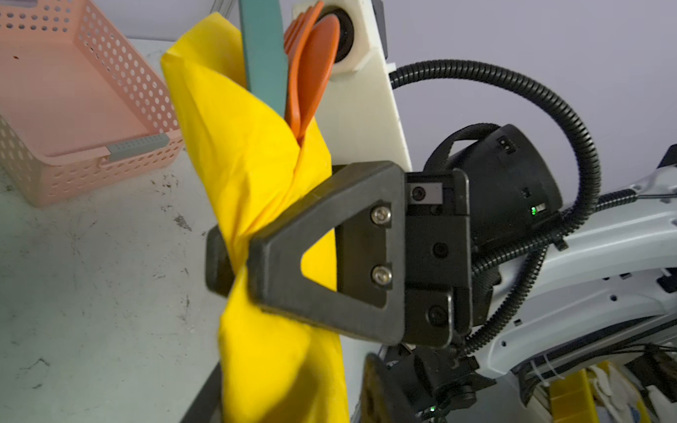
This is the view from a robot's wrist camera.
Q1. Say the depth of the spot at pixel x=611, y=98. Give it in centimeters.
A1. The depth is 56.5 centimeters.

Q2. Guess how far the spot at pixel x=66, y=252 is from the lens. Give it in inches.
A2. It's 12.8 inches away.

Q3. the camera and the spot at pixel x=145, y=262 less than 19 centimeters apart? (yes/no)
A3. No

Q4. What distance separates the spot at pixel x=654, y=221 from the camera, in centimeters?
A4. 27.9 centimeters from the camera.

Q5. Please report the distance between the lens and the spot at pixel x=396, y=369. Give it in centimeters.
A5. Depth: 50.8 centimeters.

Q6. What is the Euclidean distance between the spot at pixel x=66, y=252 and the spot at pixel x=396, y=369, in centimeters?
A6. Estimated: 44.2 centimeters.

